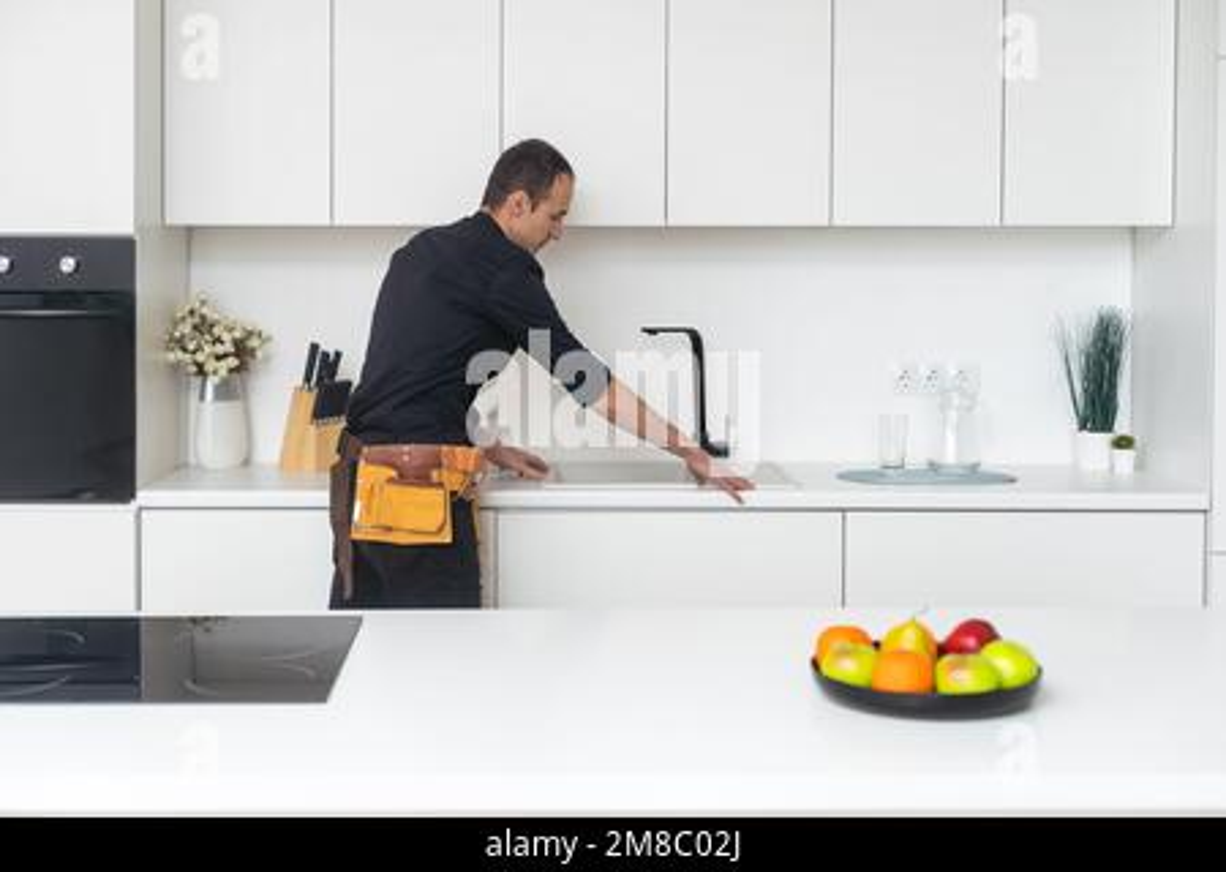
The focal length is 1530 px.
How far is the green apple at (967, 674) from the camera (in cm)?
160.2
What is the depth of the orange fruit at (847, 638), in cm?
171.9
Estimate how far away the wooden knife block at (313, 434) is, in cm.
380.9
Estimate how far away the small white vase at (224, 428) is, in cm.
385.0
